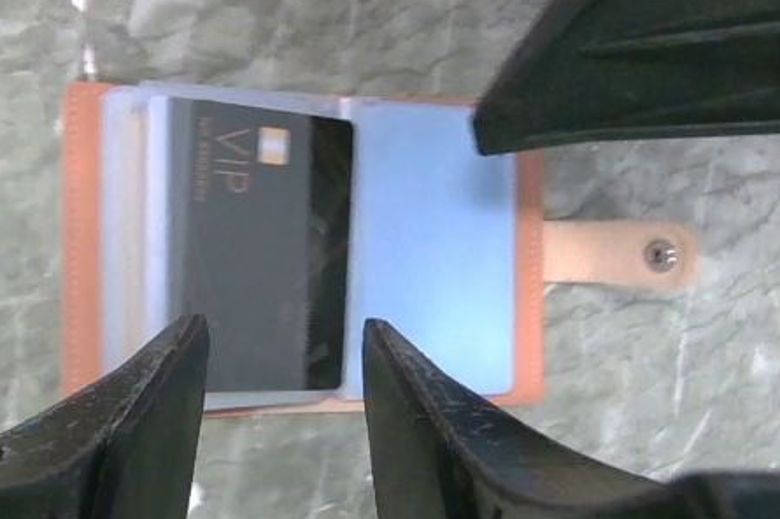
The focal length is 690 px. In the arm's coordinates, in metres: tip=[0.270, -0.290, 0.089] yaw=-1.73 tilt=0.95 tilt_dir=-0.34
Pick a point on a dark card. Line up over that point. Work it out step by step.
Dark card: at (256, 244)
Going straight down, the gripper lands at: (252, 322)
Gap right in the image ≈ 0.001 m
Gap up in the image ≈ 0.023 m
Image right, in the arm's axes = (cos(yaw), sin(yaw)) = (cos(-1.73), sin(-1.73)) = (-0.159, -0.987)
Image up, in the arm's axes = (-sin(yaw), cos(yaw)) = (0.987, -0.159)
Move = gap right × image right + gap up × image up = 0.001 × (-0.159, -0.987) + 0.023 × (0.987, -0.159) = (0.023, -0.005) m
Goal = tip + move = (0.270, -0.290) + (0.023, -0.005) = (0.293, -0.295) m
Length of the move = √(0.023² + (-0.005)²) = 0.024 m
Lined up already (within 0.02 m)? 0.024 ≥ 0.02, so no
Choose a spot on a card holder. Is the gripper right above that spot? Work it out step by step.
Card holder: at (81, 262)
Going straight down, the gripper lands at: (252, 322)
Gap right in the image ≈ -0.051 m
Gap up in the image ≈ 0.018 m
Image right, in the arm's axes = (cos(yaw), sin(yaw)) = (cos(-1.73), sin(-1.73)) = (-0.159, -0.987)
Image up, in the arm's axes = (-sin(yaw), cos(yaw)) = (0.987, -0.159)
Move = gap right × image right + gap up × image up = -0.051 × (-0.159, -0.987) + 0.018 × (0.987, -0.159) = (0.026, 0.047) m
Goal = tip + move = (0.270, -0.290) + (0.026, 0.047) = (0.296, -0.243) m
Length of the move = √(0.026² + 0.047²) = 0.054 m
Lined up (within 0.02 m)? 0.054 ≥ 0.02, so no
